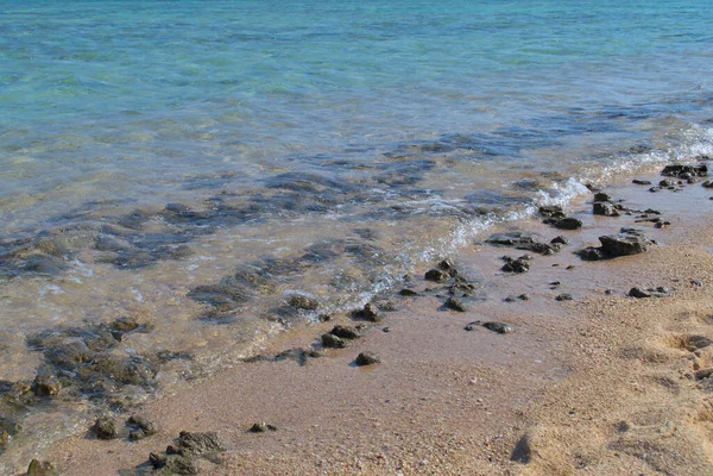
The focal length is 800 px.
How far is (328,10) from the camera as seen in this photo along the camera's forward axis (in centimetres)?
3534

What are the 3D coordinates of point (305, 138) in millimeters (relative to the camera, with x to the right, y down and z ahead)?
(-691, -1357, 10984)

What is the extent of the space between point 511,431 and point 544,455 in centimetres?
29

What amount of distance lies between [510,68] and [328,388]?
1528 centimetres

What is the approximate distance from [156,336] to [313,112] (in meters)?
8.05

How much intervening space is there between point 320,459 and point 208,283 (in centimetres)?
256

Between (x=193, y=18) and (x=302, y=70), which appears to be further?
(x=193, y=18)

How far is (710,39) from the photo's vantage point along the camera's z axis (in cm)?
2577

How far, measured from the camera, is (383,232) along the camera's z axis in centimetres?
729

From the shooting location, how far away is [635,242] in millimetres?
6711

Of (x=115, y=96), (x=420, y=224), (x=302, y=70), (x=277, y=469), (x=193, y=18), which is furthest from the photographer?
(x=193, y=18)

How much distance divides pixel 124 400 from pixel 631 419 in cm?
277

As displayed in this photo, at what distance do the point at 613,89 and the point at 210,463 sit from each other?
13.9 m

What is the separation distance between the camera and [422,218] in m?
7.68

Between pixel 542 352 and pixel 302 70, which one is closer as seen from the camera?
pixel 542 352

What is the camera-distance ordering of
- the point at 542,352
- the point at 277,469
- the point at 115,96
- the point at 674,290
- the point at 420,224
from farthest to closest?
the point at 115,96
the point at 420,224
the point at 674,290
the point at 542,352
the point at 277,469

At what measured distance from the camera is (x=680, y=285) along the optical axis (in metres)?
5.99

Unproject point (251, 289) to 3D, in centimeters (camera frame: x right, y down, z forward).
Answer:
(-80, 39, 607)

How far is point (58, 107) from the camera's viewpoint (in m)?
13.1

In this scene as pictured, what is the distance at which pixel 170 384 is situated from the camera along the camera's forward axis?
4770mm

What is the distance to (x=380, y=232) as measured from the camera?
7.29 m

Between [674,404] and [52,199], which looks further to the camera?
[52,199]

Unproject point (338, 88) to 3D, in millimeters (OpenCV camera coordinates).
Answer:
(-351, -2843, 15312)
